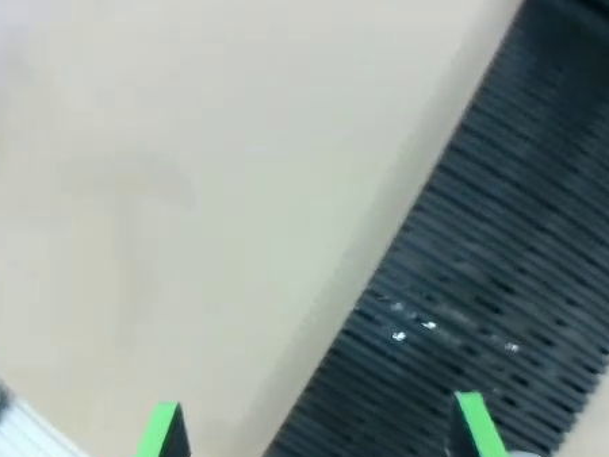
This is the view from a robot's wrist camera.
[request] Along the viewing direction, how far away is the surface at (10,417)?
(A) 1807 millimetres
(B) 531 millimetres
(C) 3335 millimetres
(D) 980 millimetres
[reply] B
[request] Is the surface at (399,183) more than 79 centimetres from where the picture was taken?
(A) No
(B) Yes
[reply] A
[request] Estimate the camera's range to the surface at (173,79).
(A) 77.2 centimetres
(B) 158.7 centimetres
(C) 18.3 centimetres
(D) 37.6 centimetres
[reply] D
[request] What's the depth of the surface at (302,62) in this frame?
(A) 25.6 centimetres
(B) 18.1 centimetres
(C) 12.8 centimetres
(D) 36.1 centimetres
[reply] D
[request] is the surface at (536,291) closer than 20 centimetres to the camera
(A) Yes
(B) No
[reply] B
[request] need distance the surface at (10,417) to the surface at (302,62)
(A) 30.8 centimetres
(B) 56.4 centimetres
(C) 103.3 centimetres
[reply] B
